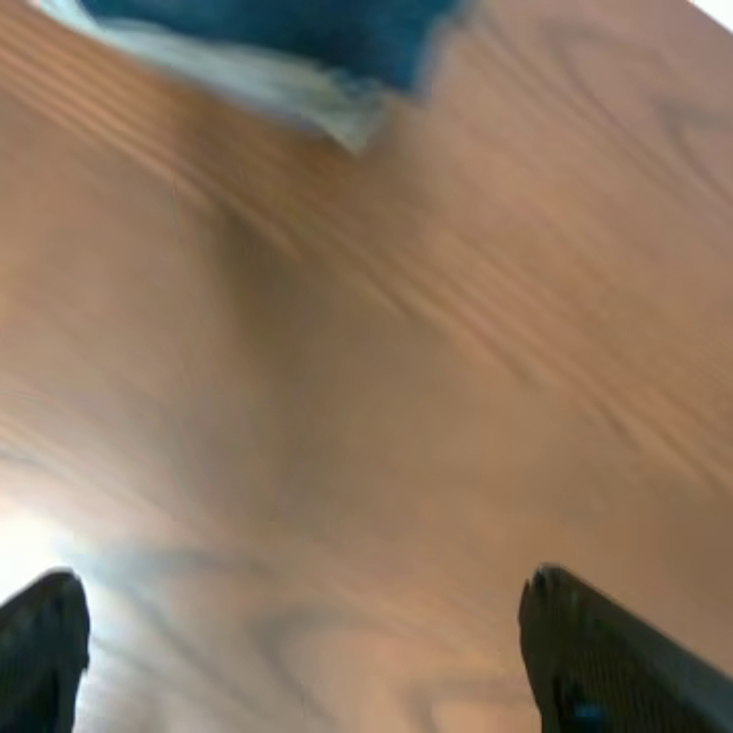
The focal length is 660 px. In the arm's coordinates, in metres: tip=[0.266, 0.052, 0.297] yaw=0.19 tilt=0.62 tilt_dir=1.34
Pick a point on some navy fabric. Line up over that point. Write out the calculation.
Navy fabric: at (363, 37)
Spot straight below the gripper: (157, 477)
Gap right in the image ≈ 0.103 m
Gap up in the image ≈ 0.252 m
Image right, in the arm's axes = (cos(yaw), sin(yaw)) = (cos(0.19), sin(0.19)) = (0.982, 0.189)
Image up, in the arm's axes = (-sin(yaw), cos(yaw)) = (-0.189, 0.982)
Move = gap right × image right + gap up × image up = 0.103 × (0.982, 0.189) + 0.252 × (-0.189, 0.982) = (0.054, 0.267) m
New position = tip + move = (0.266, 0.052) + (0.054, 0.267) = (0.320, 0.319) m
Length of the move = √(0.054² + 0.267²) = 0.272 m
Lined up before moving (within 0.02 m)? 0.272 ≥ 0.02, so no
